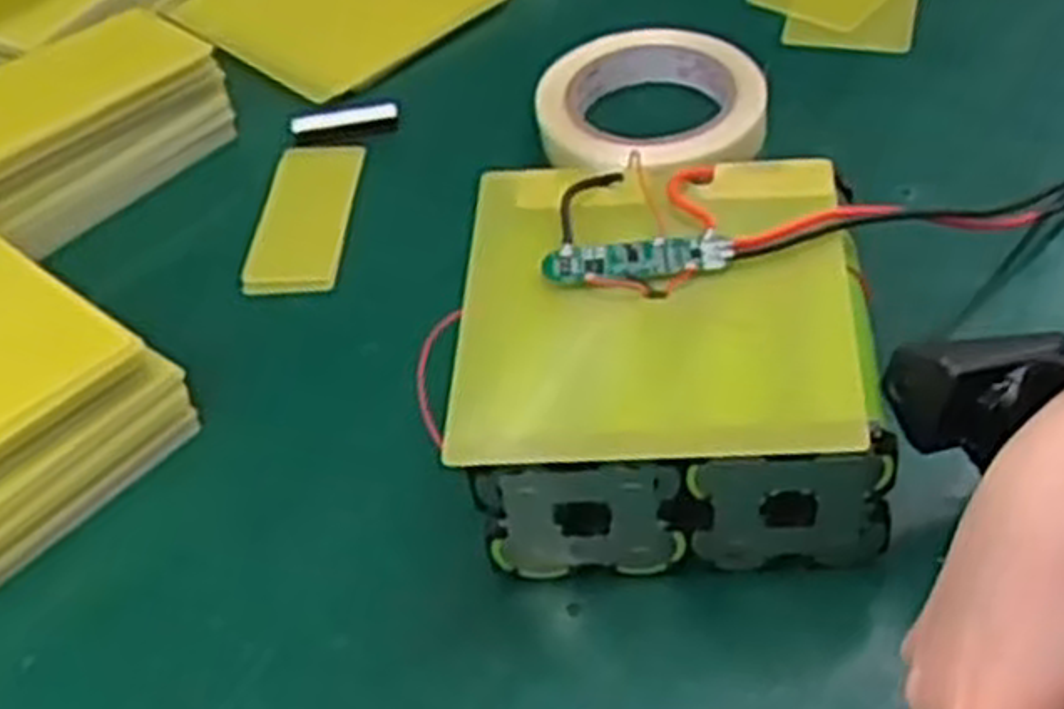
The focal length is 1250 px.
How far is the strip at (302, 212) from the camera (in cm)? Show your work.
Edges: (319, 147), (285, 295)
Physical span ≈ 7.2 cm
Apparent span = sqrt((319 - 285)^2 + (295 - 147)^2) = 152 px
Depth = focal length * physical span / apparent span = 1250 * 7.2 / 152 = 59.2 cm
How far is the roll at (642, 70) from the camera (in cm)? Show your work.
Edges: (534, 106), (768, 92)
Physical span ≈ 11.7 cm
Apparent span = sqrt((768 - 534)^2 + (106 - 92)^2) = 234 px
Depth = focal length * physical span / apparent span = 1250 * 11.7 / 234 = 62.5 cm
